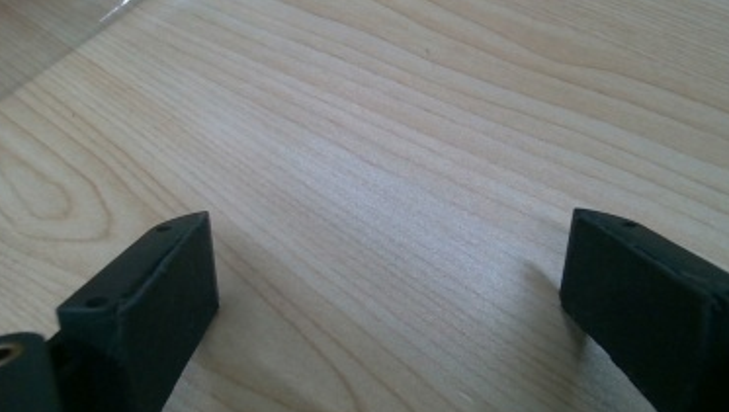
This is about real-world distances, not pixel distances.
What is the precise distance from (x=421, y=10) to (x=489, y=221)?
8.3 centimetres

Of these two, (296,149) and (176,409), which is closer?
(176,409)

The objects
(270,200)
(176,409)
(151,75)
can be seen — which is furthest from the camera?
(151,75)

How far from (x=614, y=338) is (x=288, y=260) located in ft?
0.228

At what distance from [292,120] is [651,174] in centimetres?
10.3

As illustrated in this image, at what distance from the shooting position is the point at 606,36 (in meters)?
0.145

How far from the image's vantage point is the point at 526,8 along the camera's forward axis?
0.496 ft

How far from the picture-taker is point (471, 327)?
98mm

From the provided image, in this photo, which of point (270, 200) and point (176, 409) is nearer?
point (176, 409)

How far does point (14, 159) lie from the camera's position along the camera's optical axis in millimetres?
117

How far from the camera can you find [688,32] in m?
0.147

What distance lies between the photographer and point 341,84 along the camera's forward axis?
132mm

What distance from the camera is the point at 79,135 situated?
12.1cm

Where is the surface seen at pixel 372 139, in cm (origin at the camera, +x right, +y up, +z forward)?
(0.2, 1.9, 12.2)

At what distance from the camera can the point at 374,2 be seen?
15.1 cm

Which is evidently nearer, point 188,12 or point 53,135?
point 53,135

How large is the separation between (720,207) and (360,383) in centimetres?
10.5

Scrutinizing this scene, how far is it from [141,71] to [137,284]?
0.327 feet

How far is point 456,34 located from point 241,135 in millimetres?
80

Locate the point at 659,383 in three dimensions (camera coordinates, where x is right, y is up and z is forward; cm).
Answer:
(4.5, -2.7, 6.5)

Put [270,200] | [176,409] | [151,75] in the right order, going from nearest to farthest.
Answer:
[176,409] < [270,200] < [151,75]

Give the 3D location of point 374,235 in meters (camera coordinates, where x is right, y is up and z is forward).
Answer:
(0.002, -0.007, 0.108)

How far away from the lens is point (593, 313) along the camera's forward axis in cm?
7.9
